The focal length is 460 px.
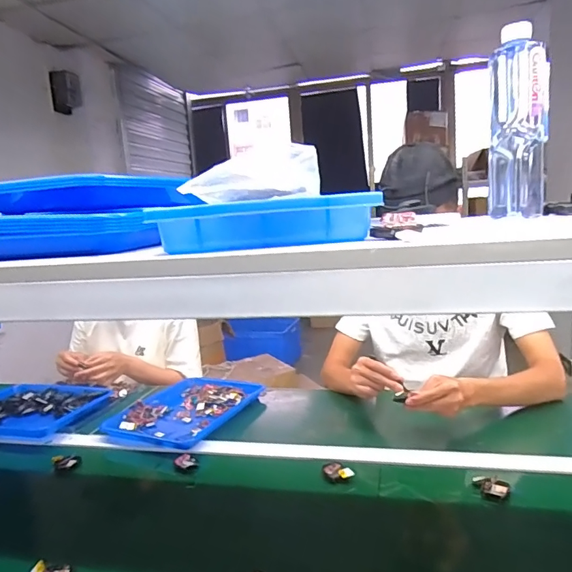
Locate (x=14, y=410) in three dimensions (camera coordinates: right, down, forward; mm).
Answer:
(-621, 284, 1057)

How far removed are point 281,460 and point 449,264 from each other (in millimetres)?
580

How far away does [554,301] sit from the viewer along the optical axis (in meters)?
0.345

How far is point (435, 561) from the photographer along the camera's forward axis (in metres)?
1.088

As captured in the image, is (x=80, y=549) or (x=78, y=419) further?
(x=80, y=549)

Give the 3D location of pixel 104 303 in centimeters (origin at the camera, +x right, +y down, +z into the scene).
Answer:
(-17.4, 1.7, 44.2)

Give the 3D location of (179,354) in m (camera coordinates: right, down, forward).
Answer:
(-0.300, 0.191, 1.299)

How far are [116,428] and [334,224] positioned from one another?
0.752m

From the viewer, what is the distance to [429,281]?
0.358 metres

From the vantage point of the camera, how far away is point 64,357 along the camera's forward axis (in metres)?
1.208

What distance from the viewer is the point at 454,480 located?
88.7 centimetres

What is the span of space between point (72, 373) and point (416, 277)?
43.83 inches

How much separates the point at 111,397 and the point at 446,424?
2.571ft

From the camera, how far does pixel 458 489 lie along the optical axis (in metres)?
0.886

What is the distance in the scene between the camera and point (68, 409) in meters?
1.005

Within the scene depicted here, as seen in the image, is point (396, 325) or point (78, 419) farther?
point (396, 325)

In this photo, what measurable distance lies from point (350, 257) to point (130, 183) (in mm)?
339

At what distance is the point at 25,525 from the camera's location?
1551 mm

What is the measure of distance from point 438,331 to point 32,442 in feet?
3.000

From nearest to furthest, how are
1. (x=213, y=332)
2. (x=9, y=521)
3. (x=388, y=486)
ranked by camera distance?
1. (x=388, y=486)
2. (x=9, y=521)
3. (x=213, y=332)

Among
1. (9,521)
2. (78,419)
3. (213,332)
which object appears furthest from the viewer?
(213,332)

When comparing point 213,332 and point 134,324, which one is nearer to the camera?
point 134,324

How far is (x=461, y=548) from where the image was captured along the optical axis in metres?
1.102
